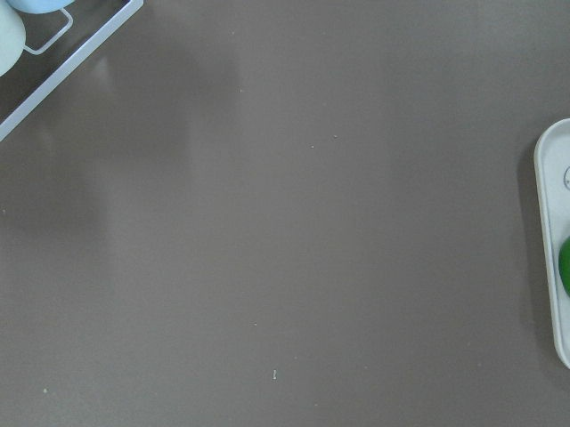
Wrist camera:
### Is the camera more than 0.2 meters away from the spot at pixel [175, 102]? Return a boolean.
True

